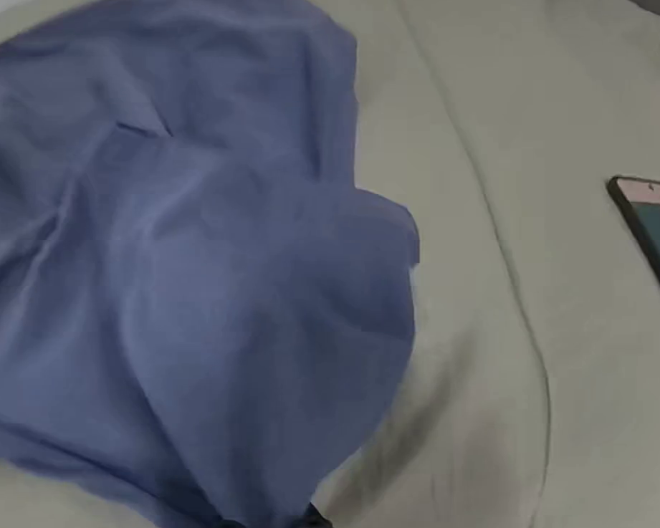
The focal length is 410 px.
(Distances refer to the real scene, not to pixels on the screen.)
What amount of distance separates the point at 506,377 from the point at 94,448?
6.08 inches

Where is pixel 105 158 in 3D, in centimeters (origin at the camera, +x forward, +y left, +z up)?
(19.9, 12.1, 6.3)

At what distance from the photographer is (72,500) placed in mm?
106

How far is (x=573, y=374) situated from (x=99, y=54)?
38.1cm

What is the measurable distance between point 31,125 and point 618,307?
0.366 metres

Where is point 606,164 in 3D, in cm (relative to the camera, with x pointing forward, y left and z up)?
(22.9, -18.3, 7.2)

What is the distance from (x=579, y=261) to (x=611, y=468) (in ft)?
0.318

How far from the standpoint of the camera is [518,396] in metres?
0.138

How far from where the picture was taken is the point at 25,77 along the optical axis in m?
0.269

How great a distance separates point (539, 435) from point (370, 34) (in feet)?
1.027

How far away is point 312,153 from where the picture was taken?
8.10 inches

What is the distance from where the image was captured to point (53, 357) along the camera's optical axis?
0.132m

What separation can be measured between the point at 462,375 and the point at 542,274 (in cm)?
6.7

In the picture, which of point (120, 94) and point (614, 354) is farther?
point (120, 94)

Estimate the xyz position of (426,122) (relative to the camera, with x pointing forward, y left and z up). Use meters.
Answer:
(0.233, -0.059, 0.085)

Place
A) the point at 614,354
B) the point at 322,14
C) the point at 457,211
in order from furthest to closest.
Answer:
the point at 322,14, the point at 457,211, the point at 614,354

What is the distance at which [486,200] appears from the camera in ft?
0.648

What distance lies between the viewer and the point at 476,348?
0.149m

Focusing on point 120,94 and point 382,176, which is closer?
point 382,176

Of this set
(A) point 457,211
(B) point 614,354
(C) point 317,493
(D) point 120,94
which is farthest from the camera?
(D) point 120,94

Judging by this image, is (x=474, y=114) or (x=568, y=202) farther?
(x=474, y=114)

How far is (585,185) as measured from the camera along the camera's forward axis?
213 mm

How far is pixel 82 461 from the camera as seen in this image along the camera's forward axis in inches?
4.50
